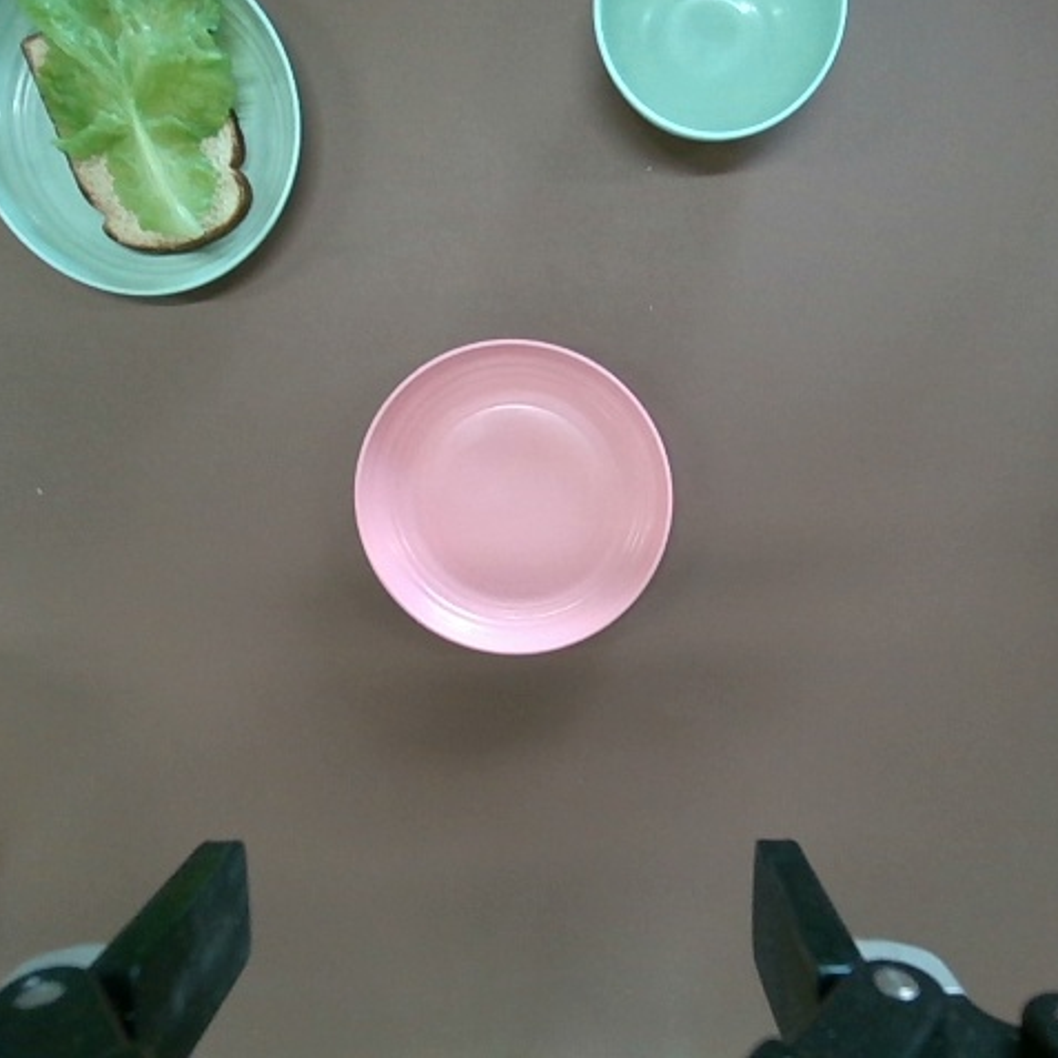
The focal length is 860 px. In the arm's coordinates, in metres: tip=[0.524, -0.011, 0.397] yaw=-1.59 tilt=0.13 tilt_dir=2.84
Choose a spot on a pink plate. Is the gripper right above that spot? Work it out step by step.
Pink plate: pixel (515, 495)
Where the gripper would land: (563, 499)
Offset right in the image ≈ -0.031 m
Offset up in the image ≈ 0.002 m
Image right, in the arm's axes = (cos(yaw), sin(yaw)) = (cos(-1.59), sin(-1.59)) = (-0.019, -1.000)
Image up, in the arm's axes = (-sin(yaw), cos(yaw)) = (1.000, -0.019)
Move = offset right × image right + offset up × image up = -0.031 × (-0.019, -1.000) + 0.002 × (1.000, -0.019) = (0.003, 0.031) m
New position = tip + move = (0.524, -0.011) + (0.003, 0.031) = (0.527, 0.020) m
Length of the move = √(0.003² + 0.031²) = 0.031 m
Lined up (within 0.02 m)? 0.031 ≥ 0.02, so no
